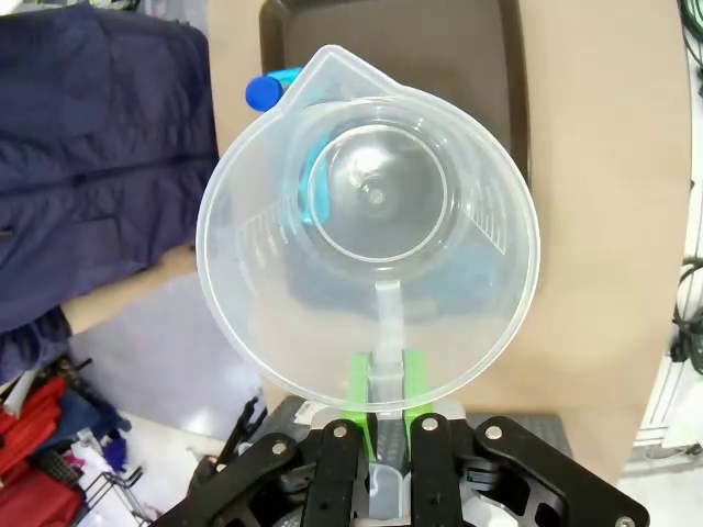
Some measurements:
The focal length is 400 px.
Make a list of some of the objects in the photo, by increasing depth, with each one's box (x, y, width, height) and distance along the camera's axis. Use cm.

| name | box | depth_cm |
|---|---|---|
| brown rectangular tray | [260, 0, 269, 181] | 37.2 |
| navy blue jacket | [0, 4, 217, 378] | 40.1 |

